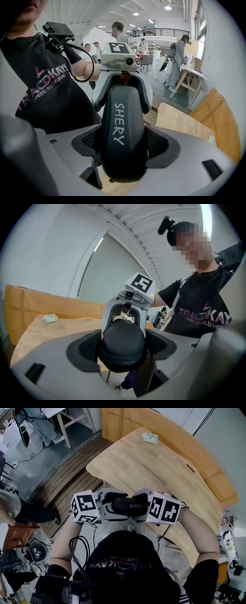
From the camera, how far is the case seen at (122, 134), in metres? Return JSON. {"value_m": 0.075}
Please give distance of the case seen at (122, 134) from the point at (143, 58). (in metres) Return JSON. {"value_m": 2.391}
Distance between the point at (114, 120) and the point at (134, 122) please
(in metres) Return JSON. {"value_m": 0.031}
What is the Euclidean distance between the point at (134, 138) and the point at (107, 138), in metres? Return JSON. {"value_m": 0.040}
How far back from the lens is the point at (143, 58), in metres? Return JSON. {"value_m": 1.815}
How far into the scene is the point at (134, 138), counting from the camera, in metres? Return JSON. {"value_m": 0.076}
